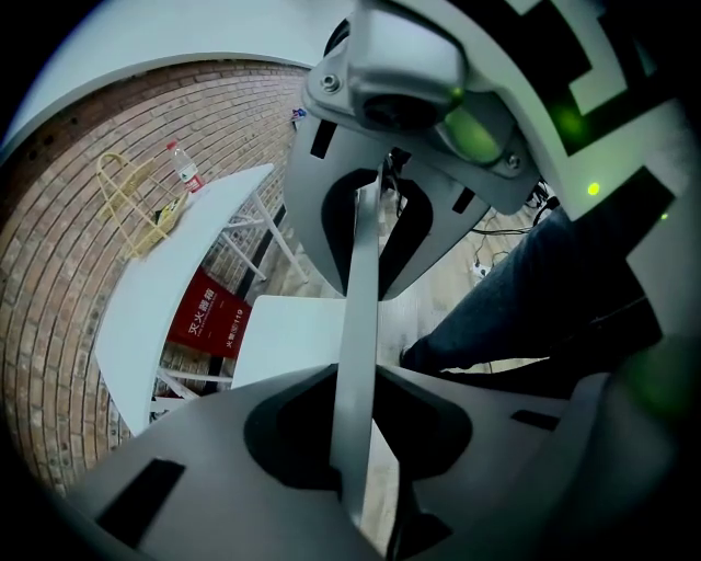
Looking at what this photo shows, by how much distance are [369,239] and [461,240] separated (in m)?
1.371

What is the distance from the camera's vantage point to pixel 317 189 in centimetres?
7.1

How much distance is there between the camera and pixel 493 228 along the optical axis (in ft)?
3.806

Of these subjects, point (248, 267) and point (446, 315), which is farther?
point (248, 267)

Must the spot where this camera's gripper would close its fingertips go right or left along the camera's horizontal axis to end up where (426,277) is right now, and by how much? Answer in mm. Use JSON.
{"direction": "right", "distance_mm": 470}

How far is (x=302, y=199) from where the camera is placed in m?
0.077

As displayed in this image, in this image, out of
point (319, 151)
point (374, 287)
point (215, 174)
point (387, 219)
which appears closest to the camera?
point (319, 151)

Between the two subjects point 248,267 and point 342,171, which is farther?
point 248,267

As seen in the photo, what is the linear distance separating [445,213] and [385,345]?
86.9cm

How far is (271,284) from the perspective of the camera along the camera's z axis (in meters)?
1.102

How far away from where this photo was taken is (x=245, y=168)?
0.922 meters

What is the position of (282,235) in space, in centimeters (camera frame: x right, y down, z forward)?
(-62.2, -43.3, 137.4)

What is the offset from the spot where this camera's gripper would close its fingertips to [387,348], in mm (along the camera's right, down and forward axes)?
(177, 293, 727)

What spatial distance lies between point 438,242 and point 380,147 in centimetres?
5.6

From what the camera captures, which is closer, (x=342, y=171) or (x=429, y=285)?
(x=342, y=171)

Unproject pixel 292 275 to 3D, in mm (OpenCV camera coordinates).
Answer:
(-416, -58, 1124)

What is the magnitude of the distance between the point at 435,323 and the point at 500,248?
90.1cm

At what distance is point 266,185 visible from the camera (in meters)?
1.196

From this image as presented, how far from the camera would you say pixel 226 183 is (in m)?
0.438

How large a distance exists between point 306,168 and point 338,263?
0.194 ft

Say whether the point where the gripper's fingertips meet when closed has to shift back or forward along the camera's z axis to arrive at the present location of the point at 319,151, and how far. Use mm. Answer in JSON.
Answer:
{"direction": "back", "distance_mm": 49}

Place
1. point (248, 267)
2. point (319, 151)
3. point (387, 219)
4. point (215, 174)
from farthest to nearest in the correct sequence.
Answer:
point (387, 219)
point (248, 267)
point (215, 174)
point (319, 151)

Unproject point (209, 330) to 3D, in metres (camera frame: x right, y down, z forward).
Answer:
(-0.650, 0.213, 0.605)

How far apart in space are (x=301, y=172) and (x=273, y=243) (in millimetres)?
1436

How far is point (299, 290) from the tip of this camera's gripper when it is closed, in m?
1.009

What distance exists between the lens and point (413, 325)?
34.50 inches

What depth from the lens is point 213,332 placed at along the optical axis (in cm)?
62.2
